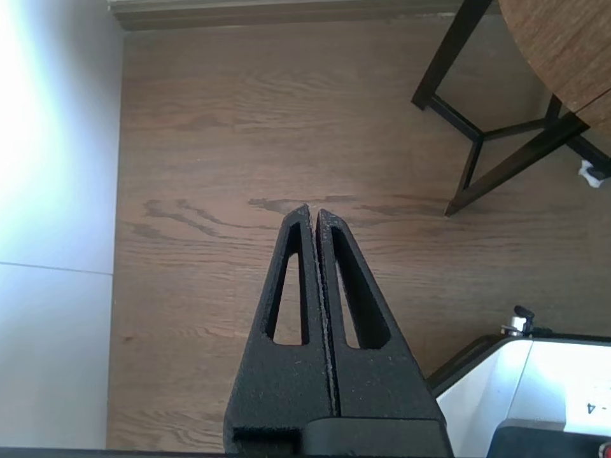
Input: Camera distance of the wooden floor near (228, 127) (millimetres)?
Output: ~810mm
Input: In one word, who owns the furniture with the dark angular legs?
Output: Unknown
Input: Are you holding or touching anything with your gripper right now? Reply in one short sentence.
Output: No, my gripper is empty and doesn't appear to be touching anything.
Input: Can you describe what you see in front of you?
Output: I'm looking down at a brown wood-grain floor with a pale, shiny surface along the left side. A round wooden top on dark angular legs stands at the upper right, and part of a white and black object shows at the lower right. My black gripper fingers reach up from the bottom of the view.
